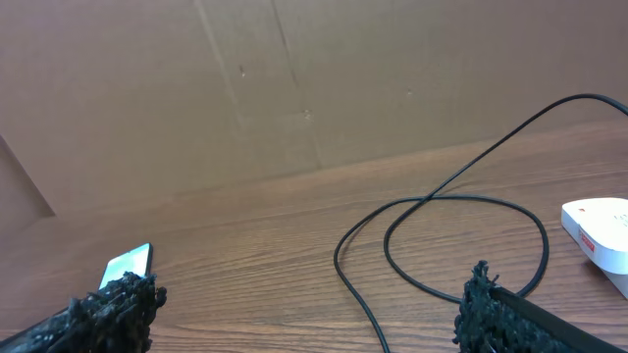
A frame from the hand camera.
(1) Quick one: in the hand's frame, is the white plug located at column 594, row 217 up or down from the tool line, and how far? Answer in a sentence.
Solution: It's 8.7 cm down.
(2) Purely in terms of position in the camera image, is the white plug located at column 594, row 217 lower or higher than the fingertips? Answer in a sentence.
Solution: The white plug located at column 594, row 217 is higher in the camera image.
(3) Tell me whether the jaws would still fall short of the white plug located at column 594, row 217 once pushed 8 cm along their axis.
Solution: yes
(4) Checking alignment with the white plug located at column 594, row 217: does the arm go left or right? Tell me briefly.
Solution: Right, as far as I can tell.
